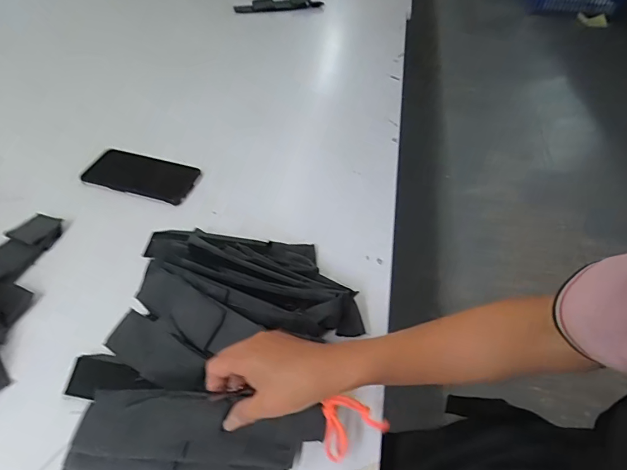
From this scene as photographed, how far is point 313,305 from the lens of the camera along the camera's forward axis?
0.456 meters

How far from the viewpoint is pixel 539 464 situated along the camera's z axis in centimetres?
37.8

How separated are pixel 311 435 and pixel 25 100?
118.6 cm

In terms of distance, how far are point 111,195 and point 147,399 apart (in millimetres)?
392

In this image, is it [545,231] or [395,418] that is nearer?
[395,418]

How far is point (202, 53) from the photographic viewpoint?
117.6 centimetres

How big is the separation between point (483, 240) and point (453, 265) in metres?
0.150

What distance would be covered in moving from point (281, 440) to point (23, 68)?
123.8 centimetres

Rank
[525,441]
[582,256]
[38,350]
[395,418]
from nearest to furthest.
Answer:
[525,441] < [38,350] < [395,418] < [582,256]

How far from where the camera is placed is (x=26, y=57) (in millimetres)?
1157

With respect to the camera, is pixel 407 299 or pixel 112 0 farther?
pixel 407 299

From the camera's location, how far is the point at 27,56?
115.7 cm

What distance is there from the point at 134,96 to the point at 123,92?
1.29 inches

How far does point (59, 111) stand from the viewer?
116.2 centimetres

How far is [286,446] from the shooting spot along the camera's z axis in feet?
1.244

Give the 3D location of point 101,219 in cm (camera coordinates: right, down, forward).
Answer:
(-29.8, -2.2, 60.7)

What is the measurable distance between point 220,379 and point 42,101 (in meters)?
1.116

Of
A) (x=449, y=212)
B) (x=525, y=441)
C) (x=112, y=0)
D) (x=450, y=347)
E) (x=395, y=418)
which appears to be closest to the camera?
(x=450, y=347)

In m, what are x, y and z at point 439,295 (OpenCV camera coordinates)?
(0.504, 0.242, 1.616)

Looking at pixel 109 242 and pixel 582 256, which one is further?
pixel 582 256

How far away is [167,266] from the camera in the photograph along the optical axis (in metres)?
0.486

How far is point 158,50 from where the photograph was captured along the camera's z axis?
3.840ft

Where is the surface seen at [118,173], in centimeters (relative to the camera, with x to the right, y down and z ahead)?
(-30.1, -9.5, 66.4)
